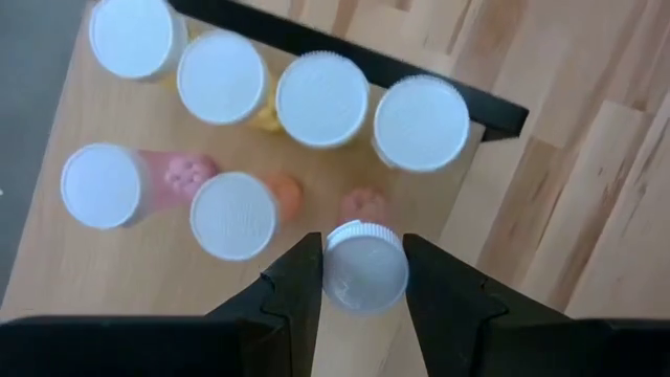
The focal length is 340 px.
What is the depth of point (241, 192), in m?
0.09
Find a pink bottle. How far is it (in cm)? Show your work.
Location: (124, 182)
Endpoints: (133, 223), (142, 150)
Apparent size = √((142 − 133)² + (223 − 150)²) = 74 px
Actual size ≈ 2.3 cm
Distance from the camera = focal length × actual size / apparent size = 340 × 2.3 / 74 = 10.6 cm
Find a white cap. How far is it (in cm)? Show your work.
Location: (325, 87)
Endpoints: (315, 146), (328, 53)
Apparent size = √((328 − 315)² + (146 − 53)²) = 94 px
Actual size ≈ 2.5 cm
Distance from the camera = focal length × actual size / apparent size = 340 × 2.5 / 94 = 9.0 cm
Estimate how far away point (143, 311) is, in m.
0.17
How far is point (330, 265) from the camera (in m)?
0.09
